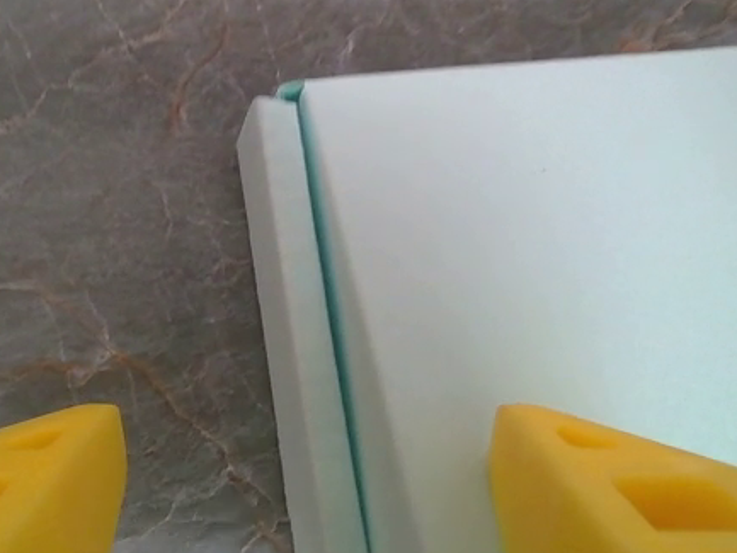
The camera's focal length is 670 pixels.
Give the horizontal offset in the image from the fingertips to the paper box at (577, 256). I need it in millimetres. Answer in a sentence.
For the fingers to line up with the paper box at (577, 256), the hand should shift 47mm to the right.

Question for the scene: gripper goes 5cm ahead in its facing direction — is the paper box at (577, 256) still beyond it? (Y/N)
N

